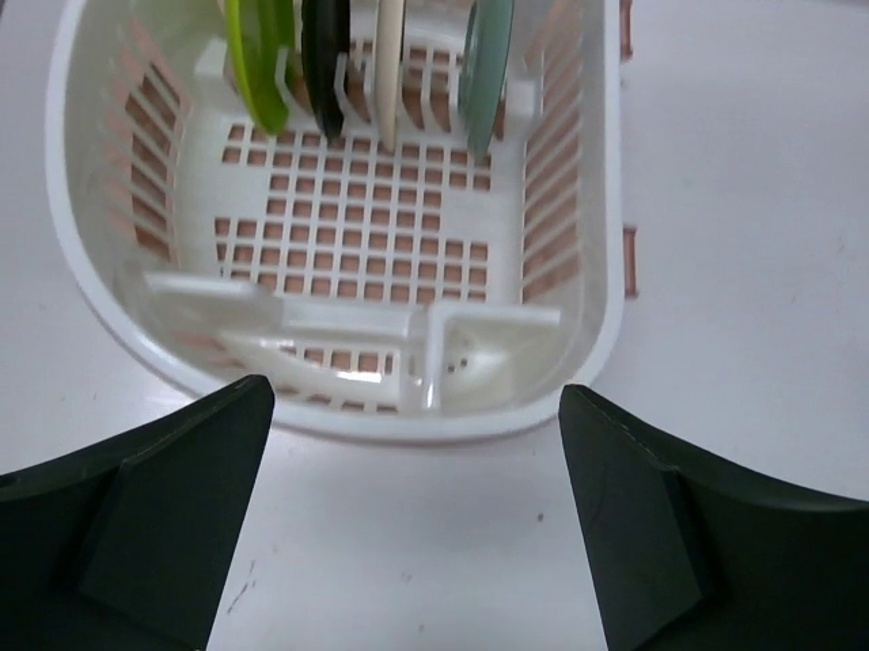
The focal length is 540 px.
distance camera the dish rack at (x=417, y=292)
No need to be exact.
I'd say 45 cm.

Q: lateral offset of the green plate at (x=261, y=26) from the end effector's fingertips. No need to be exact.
12 cm to the left, more or less.

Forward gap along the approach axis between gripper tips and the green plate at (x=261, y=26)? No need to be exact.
Close to 33 cm.

